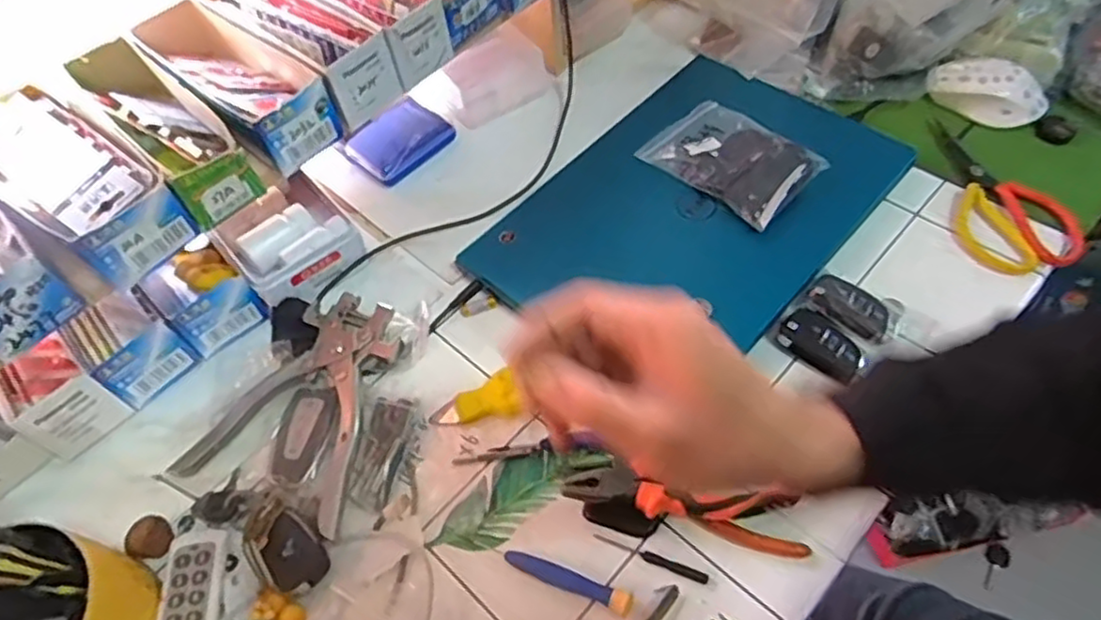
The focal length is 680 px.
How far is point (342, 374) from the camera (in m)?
0.516
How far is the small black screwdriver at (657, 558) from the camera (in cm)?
44.9
